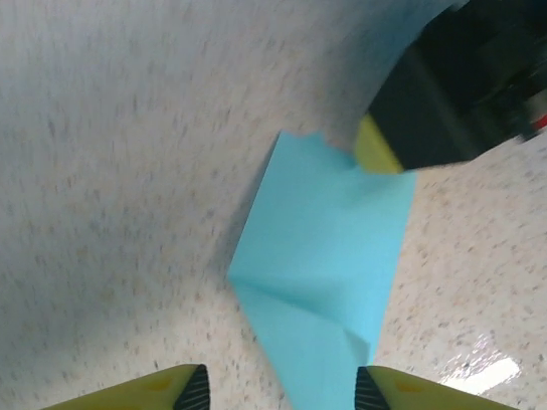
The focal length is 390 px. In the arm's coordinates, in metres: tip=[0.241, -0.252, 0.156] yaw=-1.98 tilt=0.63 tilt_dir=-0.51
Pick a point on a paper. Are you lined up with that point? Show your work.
Paper: at (328, 272)
Where the gripper would land if it went straight down: (265, 333)
Gap right in the picture ≈ 0.039 m
Gap up in the picture ≈ 0.036 m
Picture right, in the arm's axes = (cos(yaw), sin(yaw)) = (cos(-1.98), sin(-1.98)) = (-0.398, -0.917)
Picture up, in the arm's axes = (-sin(yaw), cos(yaw)) = (0.917, -0.398)
Move = gap right * picture right + gap up * picture up = 0.039 * (-0.398, -0.917) + 0.036 * (0.917, -0.398) = (0.017, -0.050) m
Goal = tip + move = (0.241, -0.252) + (0.017, -0.050) = (0.258, -0.302) m
Length of the move = sqrt(0.017^2 + (-0.050)^2) = 0.053 m
Lined up (within 0.02 m)? 0.053 >= 0.02, so no
